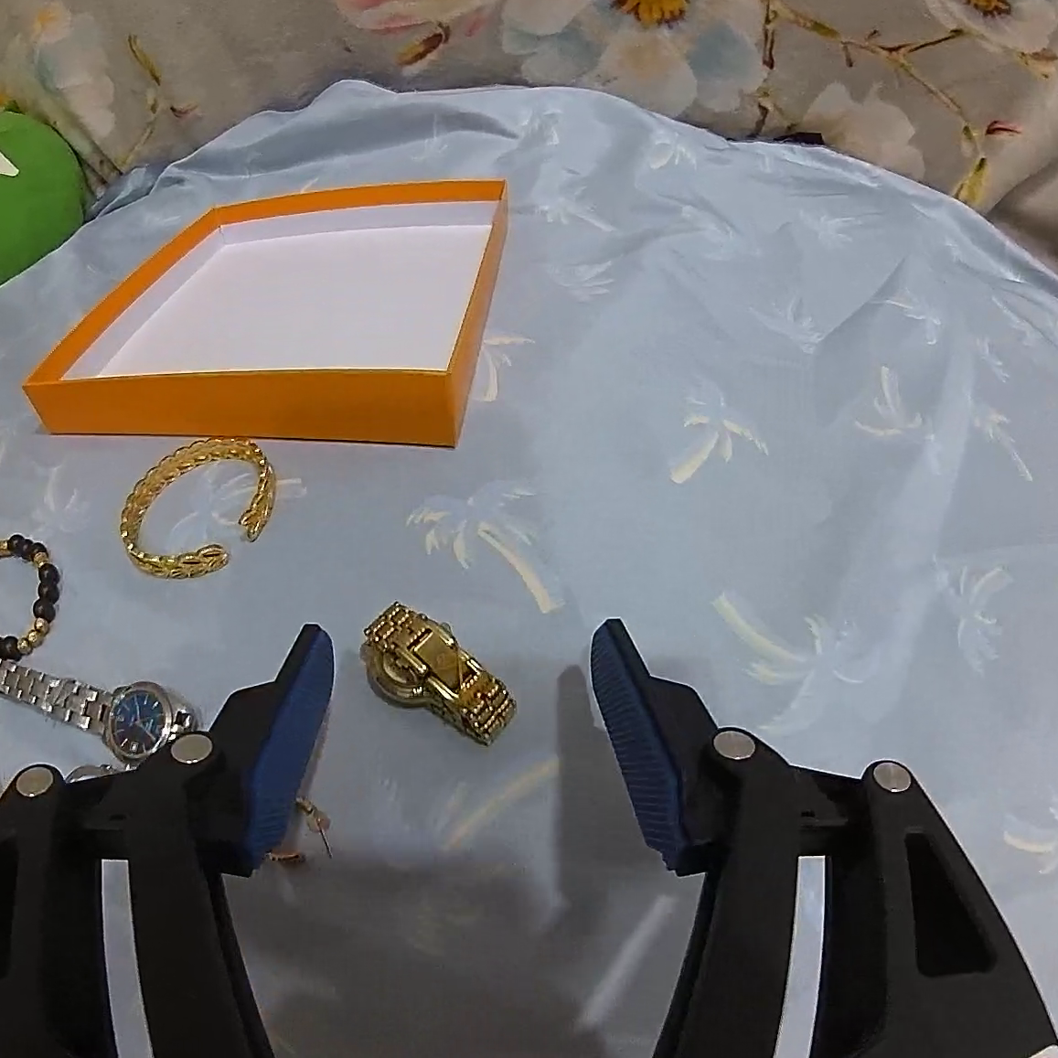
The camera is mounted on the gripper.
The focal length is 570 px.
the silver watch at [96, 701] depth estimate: 13cm
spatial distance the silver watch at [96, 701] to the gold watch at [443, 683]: 10cm
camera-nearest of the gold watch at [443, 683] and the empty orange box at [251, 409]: the gold watch
